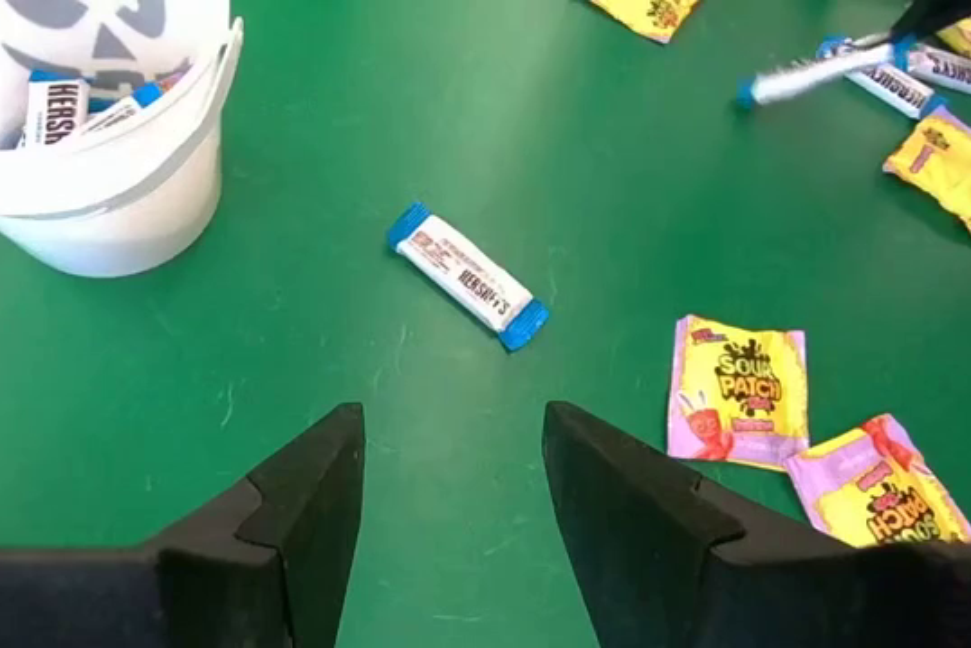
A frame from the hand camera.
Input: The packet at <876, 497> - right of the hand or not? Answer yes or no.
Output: Yes
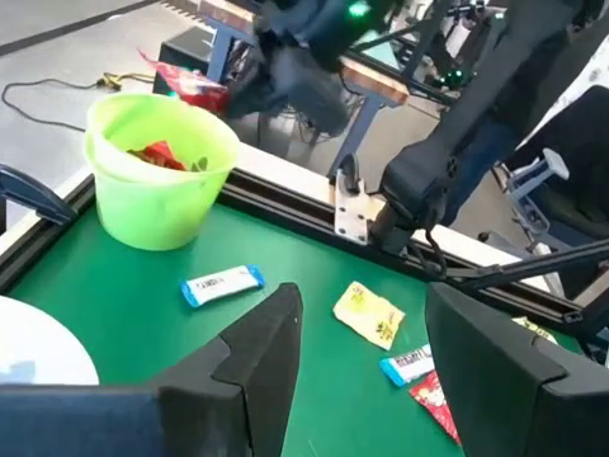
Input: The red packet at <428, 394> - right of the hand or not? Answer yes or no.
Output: Yes
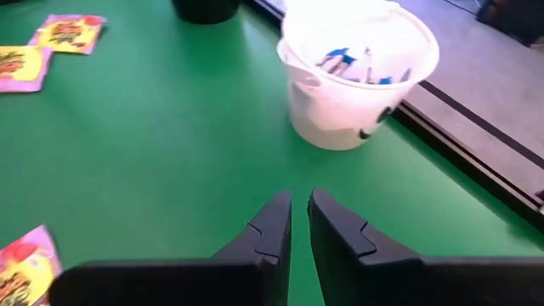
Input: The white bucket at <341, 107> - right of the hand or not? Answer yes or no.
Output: Yes
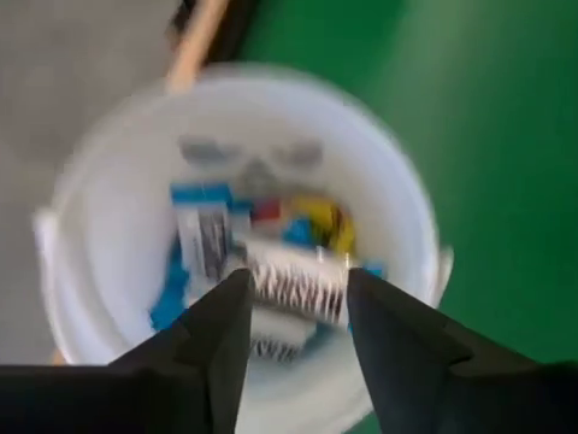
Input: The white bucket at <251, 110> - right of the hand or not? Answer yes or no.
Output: No
